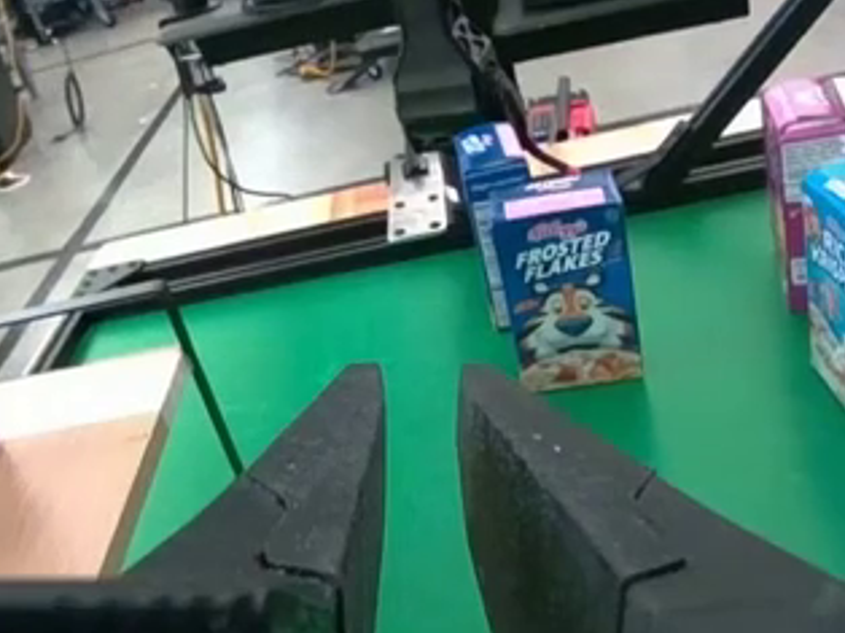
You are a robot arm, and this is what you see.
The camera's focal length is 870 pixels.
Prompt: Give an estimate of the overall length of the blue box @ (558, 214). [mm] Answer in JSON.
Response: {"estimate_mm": 127}

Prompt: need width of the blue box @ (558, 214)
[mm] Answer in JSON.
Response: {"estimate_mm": 71}

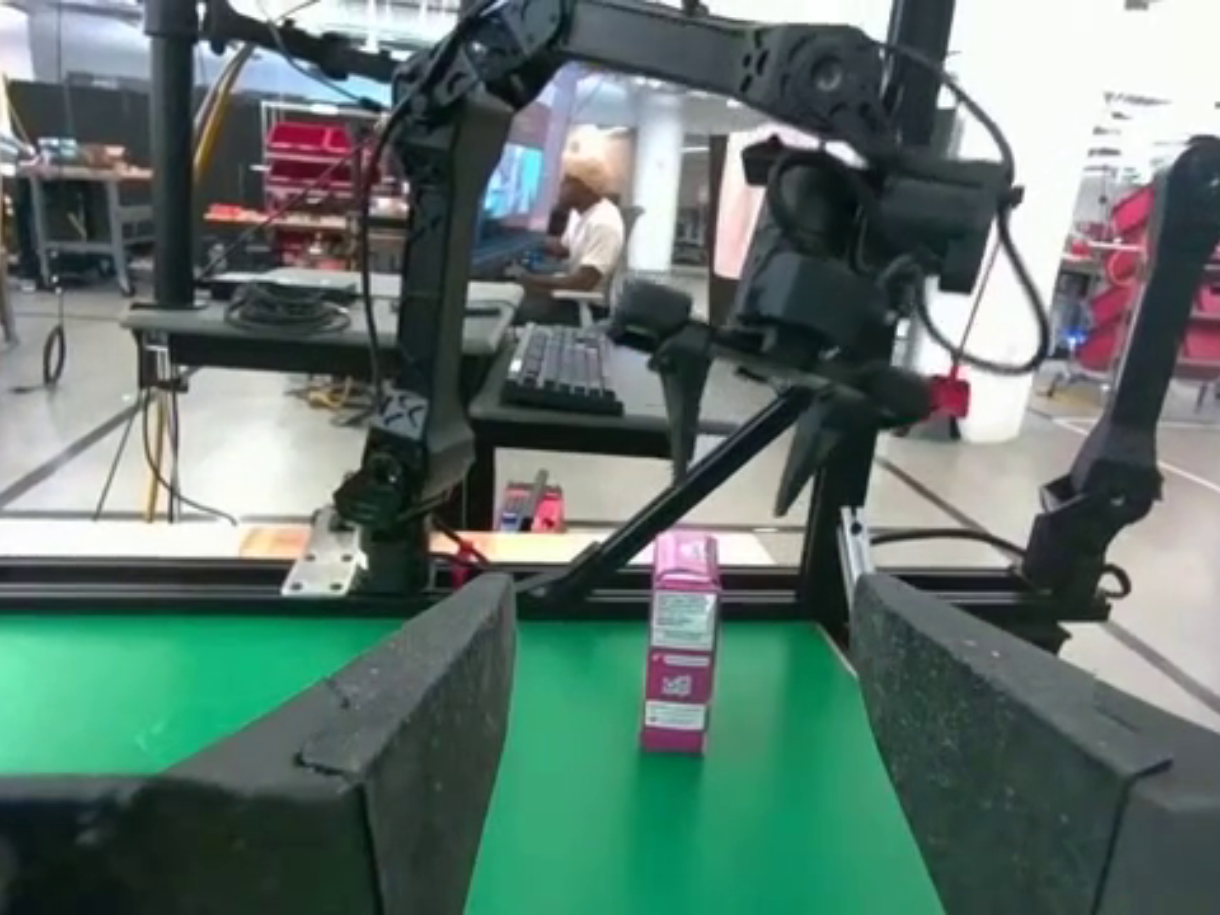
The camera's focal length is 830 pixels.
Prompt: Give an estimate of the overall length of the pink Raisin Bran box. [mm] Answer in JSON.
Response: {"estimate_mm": 138}

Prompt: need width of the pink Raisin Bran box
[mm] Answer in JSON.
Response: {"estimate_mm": 40}

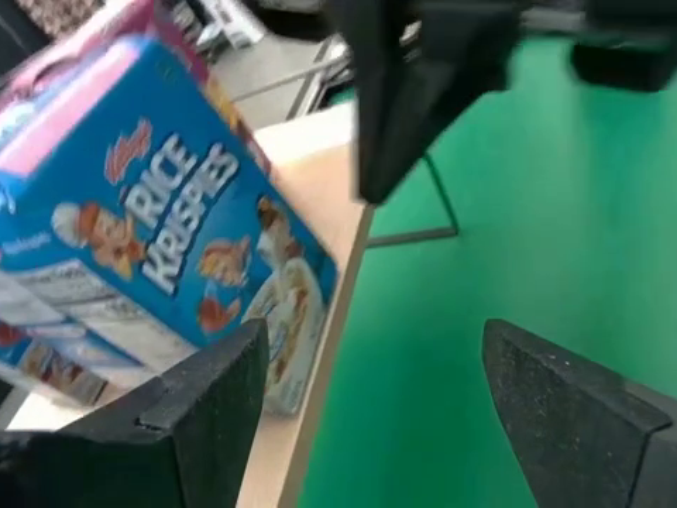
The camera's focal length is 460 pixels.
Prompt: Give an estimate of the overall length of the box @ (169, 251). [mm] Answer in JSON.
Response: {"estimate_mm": 121}

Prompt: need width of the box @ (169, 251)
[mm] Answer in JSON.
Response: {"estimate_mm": 79}

